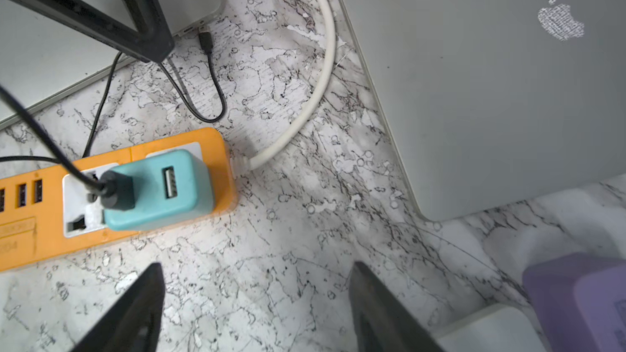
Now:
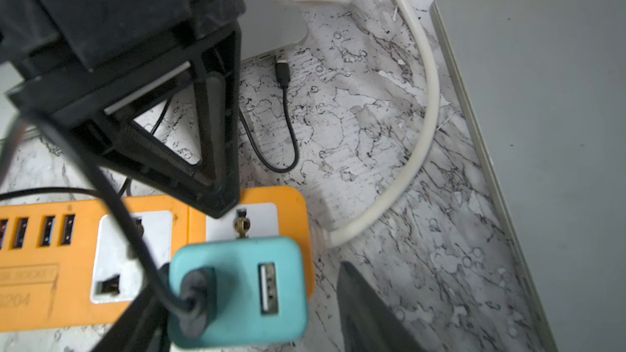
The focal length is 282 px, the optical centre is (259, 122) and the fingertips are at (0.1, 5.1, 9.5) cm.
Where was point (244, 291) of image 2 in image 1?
[153, 186]
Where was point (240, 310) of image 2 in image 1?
[151, 198]
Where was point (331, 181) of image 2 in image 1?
[253, 122]
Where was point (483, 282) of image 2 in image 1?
[373, 174]
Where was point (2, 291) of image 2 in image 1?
out of view
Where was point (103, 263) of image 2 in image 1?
[69, 209]
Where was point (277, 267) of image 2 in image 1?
[175, 168]
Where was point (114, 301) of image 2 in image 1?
[83, 233]
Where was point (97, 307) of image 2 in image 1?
[71, 240]
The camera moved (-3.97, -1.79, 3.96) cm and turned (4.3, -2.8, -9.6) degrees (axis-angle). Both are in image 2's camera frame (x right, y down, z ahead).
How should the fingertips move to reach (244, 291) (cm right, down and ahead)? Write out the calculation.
Match in image 1: (153, 186)
Lens distortion: small
Without the rotation = (153, 186) rotated by (-4.3, 2.8, 9.6) degrees = (156, 190)
Disparity in y = 190 - 291 = -101 px
Pixels from centre = 190 - 122 = 68 px
Depth = (focal length * move down - pixels from centre * move ahead) / disparity = (282 * (-1.79) - 68 * 3.96) / (-101) = (-504.78 - 269.28) / (-101) = -774.06 / (-101) = 7.7 cm
Right of the camera ≈ -0.4 cm
Down from the camera ≈ 4.3 cm
From the fingertips = (right, down, depth) - fingertips = (-0.4, 4.3, 7.7) - (0.1, 5.1, 9.5) = (-0.5, -0.8, -1.8) cm
Between the fingers? maybe
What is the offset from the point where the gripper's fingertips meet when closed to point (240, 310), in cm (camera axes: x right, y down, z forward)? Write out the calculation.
Match in image 1: (151, 198)
Lens distortion: small
Without the rotation = (151, 198) rotated by (-4.3, 2.8, 9.6) degrees = (152, 201)
Disparity in y = 201 - 310 = -109 px
Pixels from centre = 201 - 122 = 79 px
Depth = (focal length * move down - pixels from centre * move ahead) / disparity = (282 * (-1.79) - 79 * 3.96) / (-109) = (-504.78 - 312.84) / (-109) = -817.62 / (-109) = 7.5 cm
Right of the camera ≈ -0.5 cm
Down from the camera ≈ 4.7 cm
From the fingertips = (right, down, depth) - fingertips = (-0.5, 4.7, 7.5) - (0.1, 5.1, 9.5) = (-0.6, -0.4, -2.0) cm
Between the fingers? maybe
